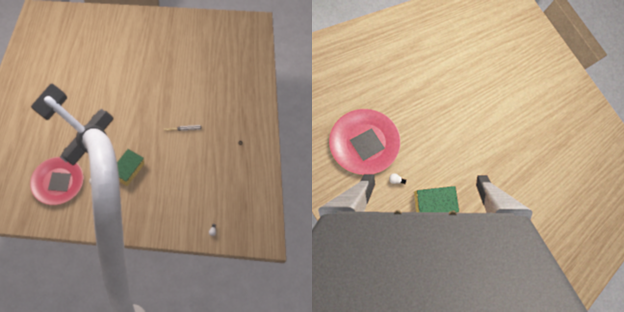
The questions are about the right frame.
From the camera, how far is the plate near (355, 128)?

Maybe 463 mm.

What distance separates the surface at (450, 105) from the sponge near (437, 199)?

That's roughly 270 mm.

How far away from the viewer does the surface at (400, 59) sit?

The depth is 559 mm.

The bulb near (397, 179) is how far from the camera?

Its depth is about 464 mm.

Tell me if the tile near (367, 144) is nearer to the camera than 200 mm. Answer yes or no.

No.

